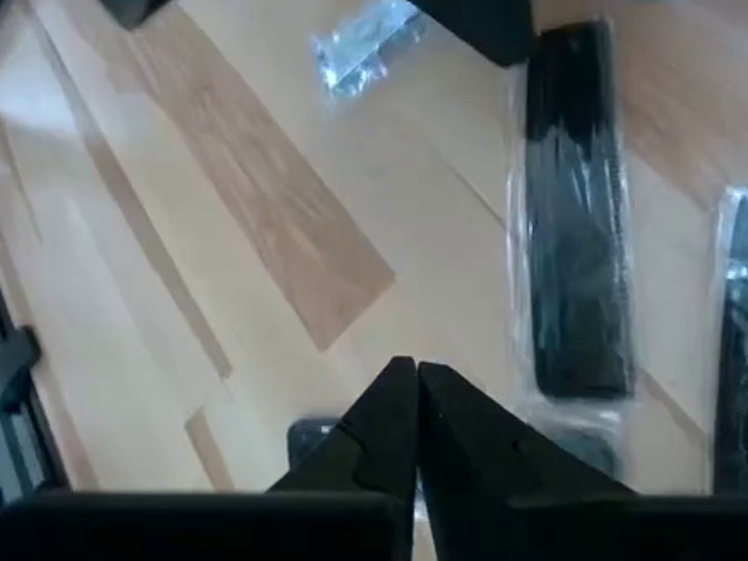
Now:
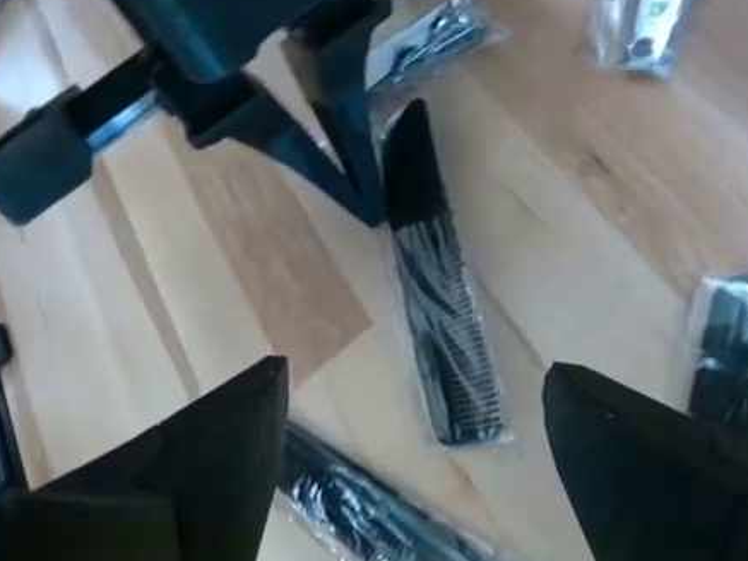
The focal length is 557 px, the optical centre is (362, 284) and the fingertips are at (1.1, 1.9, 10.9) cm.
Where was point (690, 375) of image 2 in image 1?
[722, 285]
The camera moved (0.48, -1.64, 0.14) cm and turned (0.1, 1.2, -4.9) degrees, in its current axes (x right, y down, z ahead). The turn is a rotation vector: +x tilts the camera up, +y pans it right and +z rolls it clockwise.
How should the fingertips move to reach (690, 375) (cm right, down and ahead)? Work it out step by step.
In image 1: (722, 285)
Lens distortion: small
Corrected for the turn = (722, 285) rotated by (-0.1, -1.2, 4.9) degrees = (704, 316)
Disparity in y = 316 - 375 = -59 px
Pixels from centre = 316 - 284 = 32 px
Depth = (focal length * move down - pixels from centre * move ahead) / disparity = (557 * (-1.64) - 32 * 0.14) / (-59) = (-913.48 - 4.48) / (-59) = -917.96 / (-59) = 15.6 cm
Right of the camera = (x - centre x) * depth / focal length = (690 - 362) * 15.6 / 557 = 9.2 cm
Down from the camera = (y - centre y) * depth / focal length = (375 - 284) * 15.6 / 557 = 2.5 cm
Offset = (right, down, depth) - fingertips = (9.2, 2.5, 15.6) - (1.1, 1.9, 10.9) = (8.1, 0.6, 4.7) cm
Between the fingers? no
